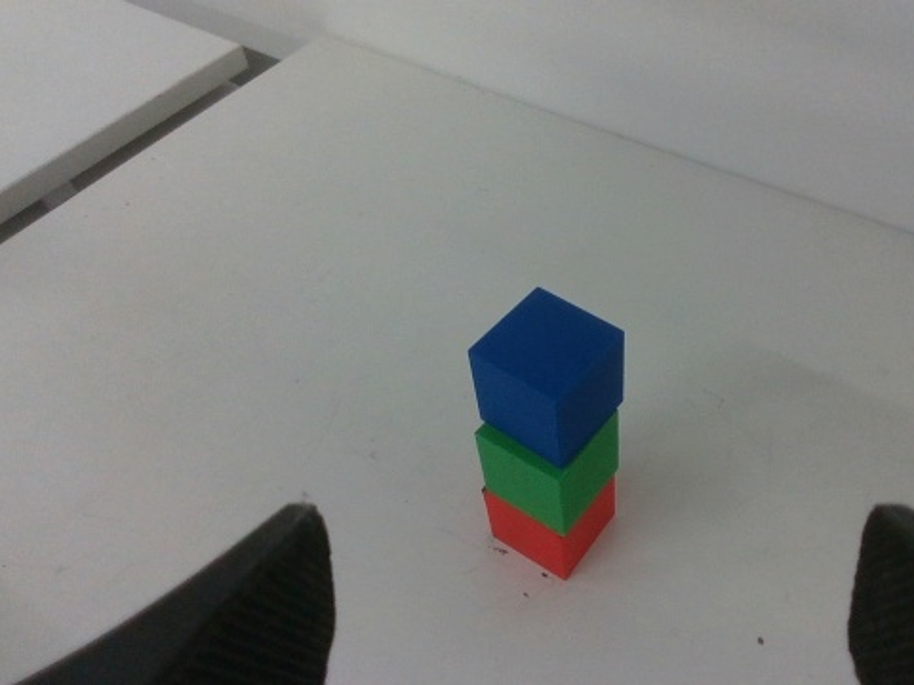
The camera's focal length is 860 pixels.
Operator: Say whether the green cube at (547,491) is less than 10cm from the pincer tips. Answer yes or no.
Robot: No
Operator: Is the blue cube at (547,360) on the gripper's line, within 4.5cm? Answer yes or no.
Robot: No
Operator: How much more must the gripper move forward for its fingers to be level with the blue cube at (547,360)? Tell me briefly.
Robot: Approx. 24.0cm.
